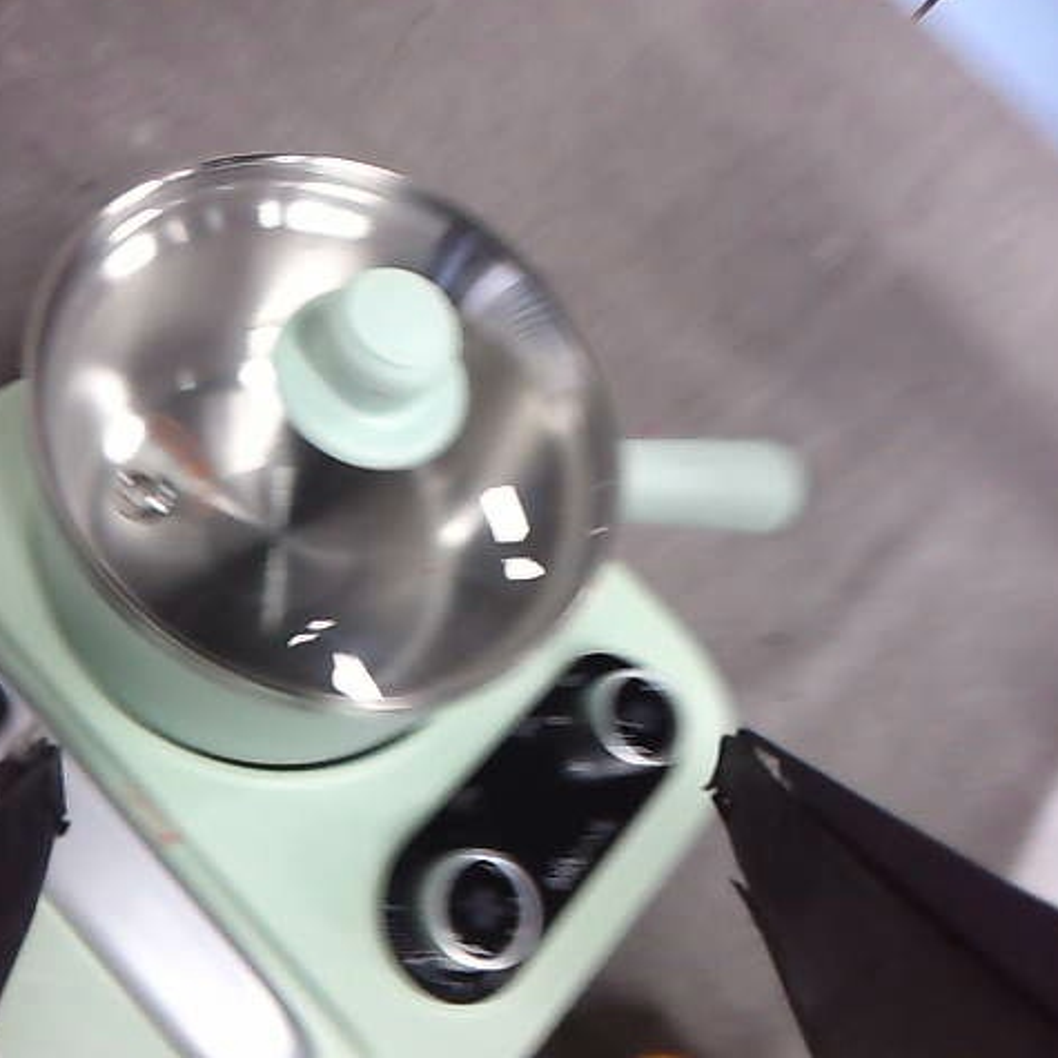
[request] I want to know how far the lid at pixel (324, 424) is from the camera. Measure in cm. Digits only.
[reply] 24
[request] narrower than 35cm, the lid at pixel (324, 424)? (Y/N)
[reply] Y
